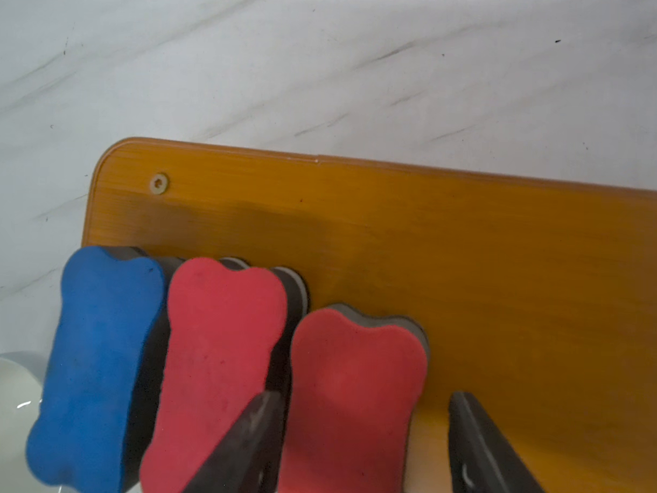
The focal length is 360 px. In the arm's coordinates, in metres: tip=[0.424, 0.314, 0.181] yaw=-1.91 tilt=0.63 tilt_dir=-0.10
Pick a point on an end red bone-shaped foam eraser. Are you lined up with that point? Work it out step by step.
End red bone-shaped foam eraser: at (353, 375)
Where the gripper would land if lowered vertically: (367, 409)
Gap right in the image ≈ -0.004 m
Gap up in the image ≈ 0.007 m
Image right, in the arm's axes = (cos(yaw), sin(yaw)) = (cos(-1.91), sin(-1.91)) = (-0.333, -0.943)
Image up, in the arm's axes = (-sin(yaw), cos(yaw)) = (0.943, -0.333)
Move = gap right × image right + gap up × image up = -0.004 × (-0.333, -0.943) + 0.007 × (0.943, -0.333) = (0.008, 0.001) m
New position = tip + move = (0.424, 0.314) + (0.008, 0.001) = (0.432, 0.315) m
Distance to move = √(0.008² + 0.001²) = 0.008 m
Lined up (within 0.02 m)? 0.008 < 0.02, so yes
